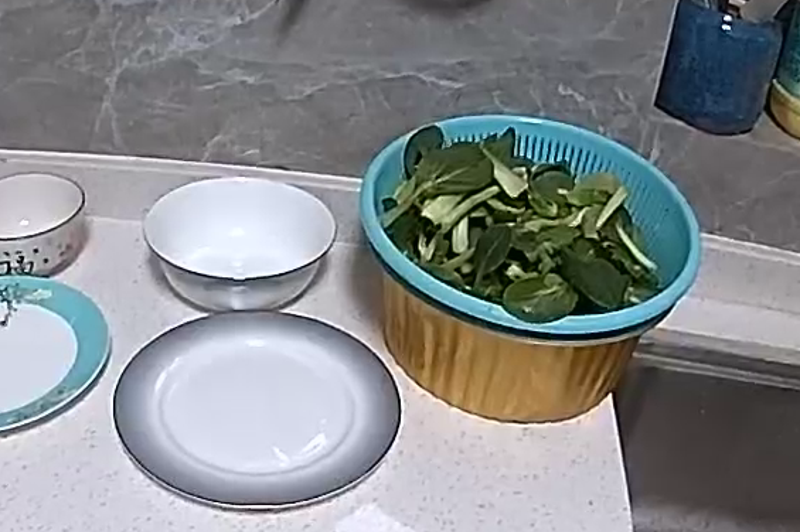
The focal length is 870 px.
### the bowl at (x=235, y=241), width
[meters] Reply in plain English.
Measured across, the bowl at (x=235, y=241) comes to 0.160 meters.

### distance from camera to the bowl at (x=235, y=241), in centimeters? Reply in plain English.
Relative to the camera, the bowl at (x=235, y=241) sits at a depth of 78.6 centimeters.

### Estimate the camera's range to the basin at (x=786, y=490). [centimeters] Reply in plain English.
Relative to the camera, the basin at (x=786, y=490) sits at a depth of 82.2 centimeters.

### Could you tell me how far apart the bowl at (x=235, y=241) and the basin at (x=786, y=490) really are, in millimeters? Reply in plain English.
The basin at (x=786, y=490) lies at a distance from the bowl at (x=235, y=241) of about 634 millimeters.

